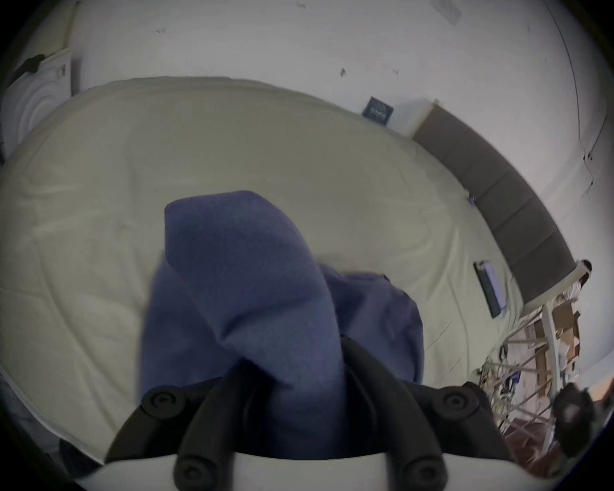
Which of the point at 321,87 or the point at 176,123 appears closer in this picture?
the point at 176,123

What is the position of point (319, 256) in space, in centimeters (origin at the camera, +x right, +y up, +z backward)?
(1.5, -1.2, -22.0)

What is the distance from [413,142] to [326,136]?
77.4 centimetres

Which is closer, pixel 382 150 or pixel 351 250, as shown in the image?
pixel 351 250

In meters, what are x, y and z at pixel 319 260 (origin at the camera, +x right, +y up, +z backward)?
(0.015, -0.017, -0.216)

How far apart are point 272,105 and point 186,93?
0.268 metres

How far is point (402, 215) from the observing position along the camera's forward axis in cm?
34.6

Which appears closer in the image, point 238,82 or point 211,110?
point 211,110

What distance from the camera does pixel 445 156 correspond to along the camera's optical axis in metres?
0.753

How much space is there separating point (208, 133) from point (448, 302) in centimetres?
52.3

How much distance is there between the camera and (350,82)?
0.757 m

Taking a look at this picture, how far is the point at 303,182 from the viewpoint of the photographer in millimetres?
287

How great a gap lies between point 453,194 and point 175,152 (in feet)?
2.712

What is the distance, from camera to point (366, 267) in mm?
238

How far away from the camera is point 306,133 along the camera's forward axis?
15.77 inches

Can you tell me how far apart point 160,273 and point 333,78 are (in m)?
1.103

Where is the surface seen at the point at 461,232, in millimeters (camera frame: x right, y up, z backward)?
(451, 36, -440)

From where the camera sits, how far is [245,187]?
23.7 cm

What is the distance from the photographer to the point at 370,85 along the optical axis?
2.537 ft

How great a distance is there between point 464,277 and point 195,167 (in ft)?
1.826

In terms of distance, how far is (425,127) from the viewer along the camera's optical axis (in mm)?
859

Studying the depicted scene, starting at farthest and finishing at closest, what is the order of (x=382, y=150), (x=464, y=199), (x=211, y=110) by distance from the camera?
(x=464, y=199) → (x=382, y=150) → (x=211, y=110)

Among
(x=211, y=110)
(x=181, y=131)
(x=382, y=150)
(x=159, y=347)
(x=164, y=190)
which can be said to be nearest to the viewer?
(x=159, y=347)
